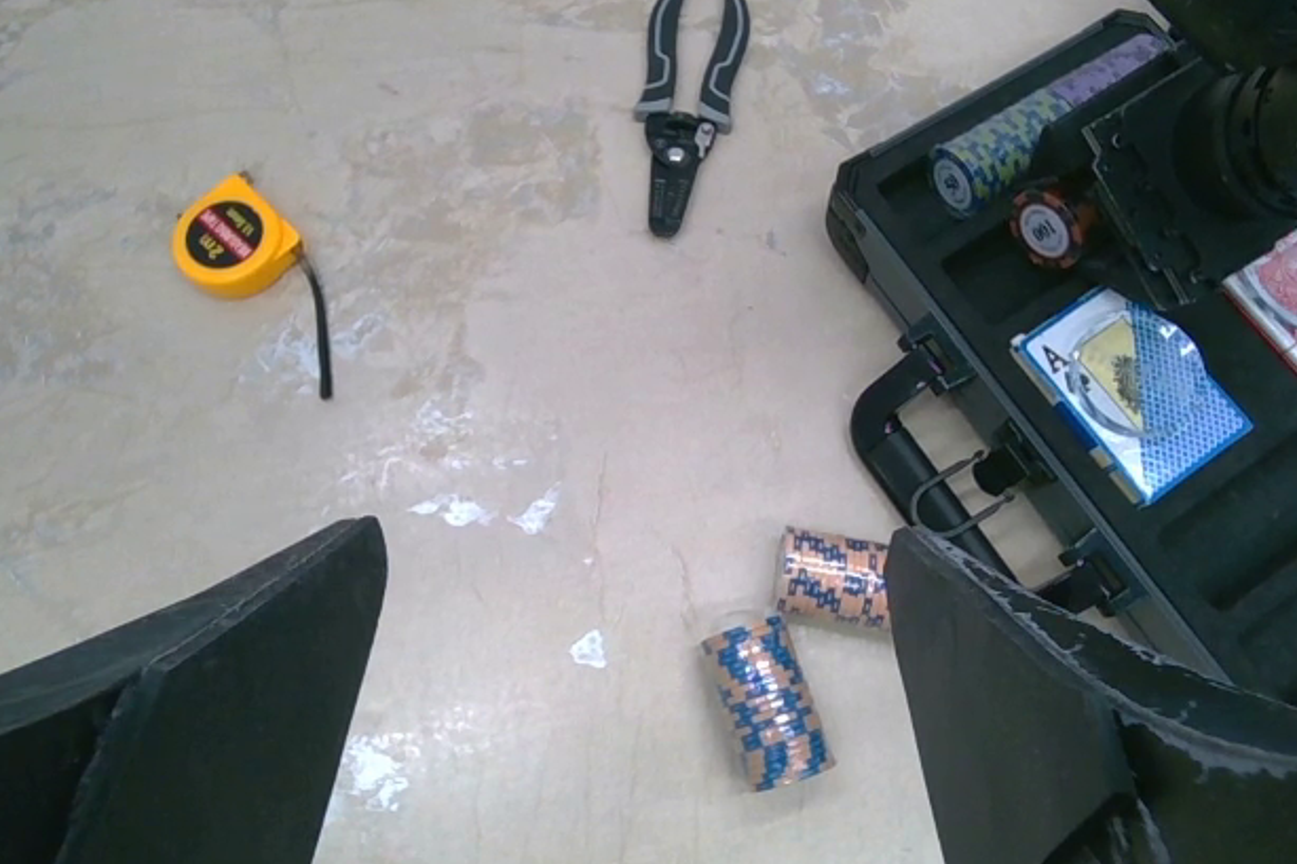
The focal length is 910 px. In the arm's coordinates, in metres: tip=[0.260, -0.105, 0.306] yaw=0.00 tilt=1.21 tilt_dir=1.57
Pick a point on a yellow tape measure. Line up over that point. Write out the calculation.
Yellow tape measure: at (235, 243)
Spot straight below the gripper: (658, 673)
Error right in the picture ~ -0.223 m
Error up in the picture ~ 0.210 m
Picture right, in the arm's axes = (cos(yaw), sin(yaw)) = (cos(0.00), sin(0.00)) = (1.000, 0.000)
Picture up, in the arm's axes = (-sin(yaw), cos(yaw)) = (0.000, 1.000)
Move = error right * picture right + error up * picture up = -0.223 * (1.000, 0.000) + 0.210 * (0.000, 1.000) = (-0.223, 0.210) m
Target = tip + move = (0.260, -0.105) + (-0.223, 0.210) = (0.037, 0.105) m
Distance to move = sqrt((-0.223)**2 + 0.210**2) = 0.306 m
Lined up before the move (within 0.02 m)? 0.306 >= 0.02, so no
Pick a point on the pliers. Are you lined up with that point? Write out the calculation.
Pliers: at (683, 134)
Spot straight below the gripper: (658, 673)
Error right in the picture ~ 0.010 m
Error up in the picture ~ 0.289 m
Picture right, in the arm's axes = (cos(yaw), sin(yaw)) = (cos(0.00), sin(0.00)) = (1.000, 0.000)
Picture up, in the arm's axes = (-sin(yaw), cos(yaw)) = (0.000, 1.000)
Move = error right * picture right + error up * picture up = 0.010 * (1.000, 0.000) + 0.289 * (0.000, 1.000) = (0.010, 0.289) m
Target = tip + move = (0.260, -0.105) + (0.010, 0.289) = (0.270, 0.184) m
Distance to move = sqrt(0.010**2 + 0.289**2) = 0.289 m
Lined up (within 0.02 m)? 0.289 >= 0.02, so no
